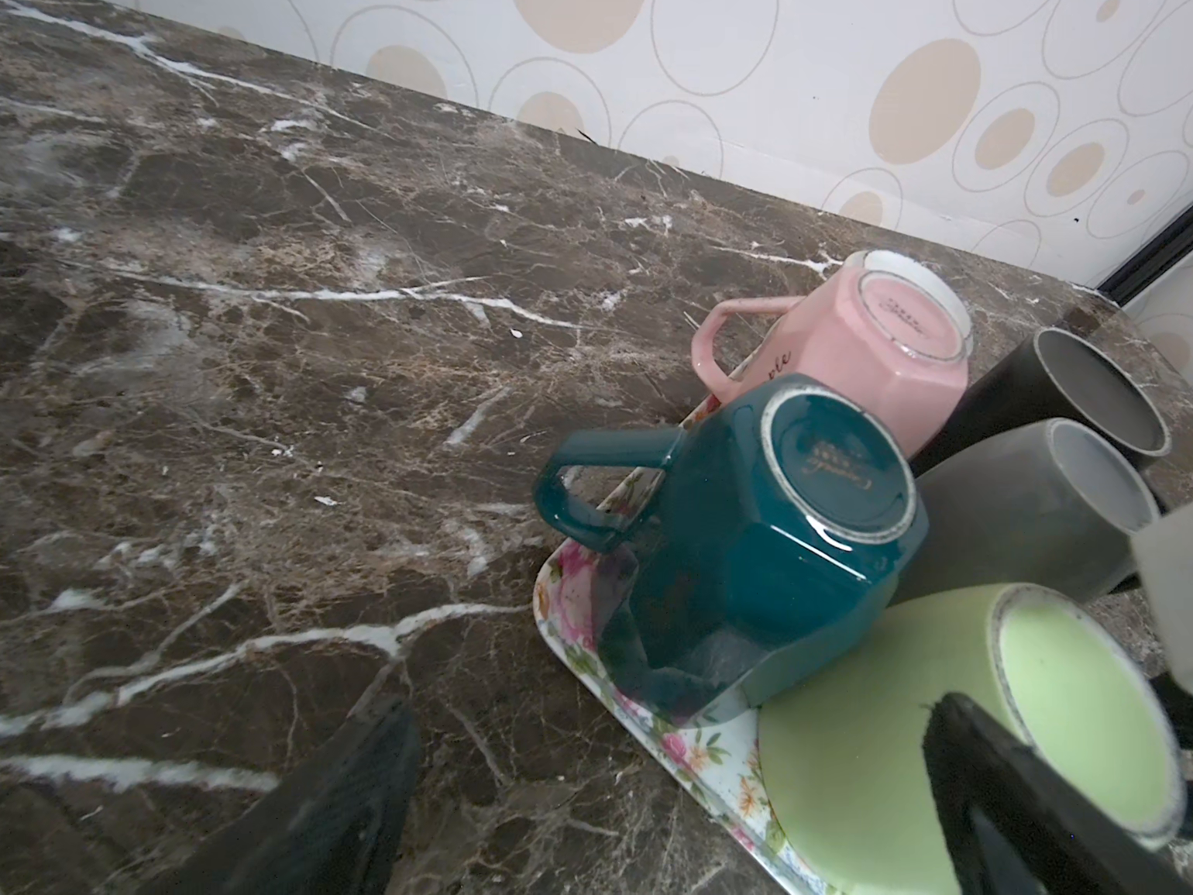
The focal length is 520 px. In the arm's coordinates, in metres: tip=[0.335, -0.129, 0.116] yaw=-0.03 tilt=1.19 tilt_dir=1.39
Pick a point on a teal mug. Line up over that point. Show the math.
Teal mug: at (745, 580)
Going straight down, the gripper lands at: (548, 808)
Gap right in the picture ≈ 0.028 m
Gap up in the picture ≈ 0.038 m
Picture right, in the arm's axes = (cos(yaw), sin(yaw)) = (cos(-0.03), sin(-0.03)) = (1.000, -0.030)
Picture up, in the arm's axes = (-sin(yaw), cos(yaw)) = (0.030, 1.000)
Move = gap right * picture right + gap up * picture up = 0.028 * (1.000, -0.030) + 0.038 * (0.030, 1.000) = (0.029, 0.037) m
Target = tip + move = (0.335, -0.129) + (0.029, 0.037) = (0.364, -0.092) m
Length of the move = sqrt(0.029^2 + 0.037^2) = 0.047 m
Lined up before the move (within 0.02 m)? 0.047 >= 0.02, so no
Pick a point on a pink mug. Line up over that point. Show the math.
Pink mug: at (874, 335)
Going straight down, the gripper lands at: (548, 808)
Gap right in the picture ≈ 0.075 m
Gap up in the picture ≈ 0.121 m
Picture right, in the arm's axes = (cos(yaw), sin(yaw)) = (cos(-0.03), sin(-0.03)) = (1.000, -0.030)
Picture up, in the arm's axes = (-sin(yaw), cos(yaw)) = (0.030, 1.000)
Move = gap right * picture right + gap up * picture up = 0.075 * (1.000, -0.030) + 0.121 * (0.030, 1.000) = (0.079, 0.119) m
Target = tip + move = (0.335, -0.129) + (0.079, 0.119) = (0.414, -0.010) m
Length of the move = sqrt(0.079^2 + 0.119^2) = 0.143 m
Lined up before the move (within 0.02 m)? 0.143 >= 0.02, so no
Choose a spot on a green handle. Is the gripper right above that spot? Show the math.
Green handle: at (554, 499)
Going straight down, the gripper lands at: (548, 808)
Gap right in the picture ≈ -0.018 m
Gap up in the picture ≈ 0.084 m
Picture right, in the arm's axes = (cos(yaw), sin(yaw)) = (cos(-0.03), sin(-0.03)) = (1.000, -0.030)
Picture up, in the arm's axes = (-sin(yaw), cos(yaw)) = (0.030, 1.000)
Move = gap right * picture right + gap up * picture up = -0.018 * (1.000, -0.030) + 0.084 * (0.030, 1.000) = (-0.015, 0.085) m
Target = tip + move = (0.335, -0.129) + (-0.015, 0.085) = (0.320, -0.044) m
Length of the move = sqrt((-0.015)^2 + 0.085^2) = 0.086 m
Lined up (within 0.02 m)? 0.086 >= 0.02, so no
